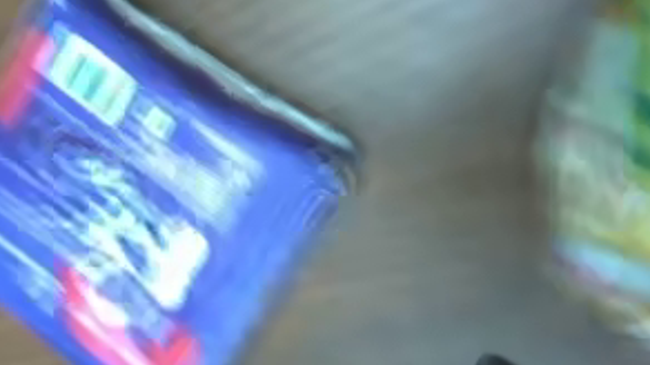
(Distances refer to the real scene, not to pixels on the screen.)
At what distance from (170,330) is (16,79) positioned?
10.7cm

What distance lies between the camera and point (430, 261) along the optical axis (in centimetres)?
28.6

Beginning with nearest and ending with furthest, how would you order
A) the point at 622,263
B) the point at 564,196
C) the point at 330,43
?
1. the point at 622,263
2. the point at 564,196
3. the point at 330,43

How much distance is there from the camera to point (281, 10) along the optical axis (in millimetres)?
282

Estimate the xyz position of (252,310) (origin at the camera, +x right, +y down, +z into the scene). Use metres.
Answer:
(-0.025, 0.043, 0.248)

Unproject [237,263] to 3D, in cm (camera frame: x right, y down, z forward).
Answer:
(-3.0, 2.7, 24.1)

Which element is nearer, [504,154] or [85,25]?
[85,25]

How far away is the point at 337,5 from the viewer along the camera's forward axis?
10.94 inches

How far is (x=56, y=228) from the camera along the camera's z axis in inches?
9.89

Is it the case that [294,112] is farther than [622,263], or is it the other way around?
[294,112]

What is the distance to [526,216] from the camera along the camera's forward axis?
27.7 centimetres

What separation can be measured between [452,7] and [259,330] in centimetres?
14.9

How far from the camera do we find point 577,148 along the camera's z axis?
251 mm

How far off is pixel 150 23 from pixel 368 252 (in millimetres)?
125

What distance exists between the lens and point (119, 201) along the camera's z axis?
24.5 cm

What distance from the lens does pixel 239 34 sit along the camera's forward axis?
11.30 inches

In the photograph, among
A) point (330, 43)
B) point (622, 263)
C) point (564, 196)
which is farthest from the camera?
point (330, 43)

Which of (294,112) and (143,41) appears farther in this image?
(294,112)

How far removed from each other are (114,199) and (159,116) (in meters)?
0.034

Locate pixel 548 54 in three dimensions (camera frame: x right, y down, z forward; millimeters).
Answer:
(76, -45, 267)

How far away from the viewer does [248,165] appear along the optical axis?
23.5 cm

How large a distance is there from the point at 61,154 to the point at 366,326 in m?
0.136

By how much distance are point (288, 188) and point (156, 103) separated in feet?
0.173
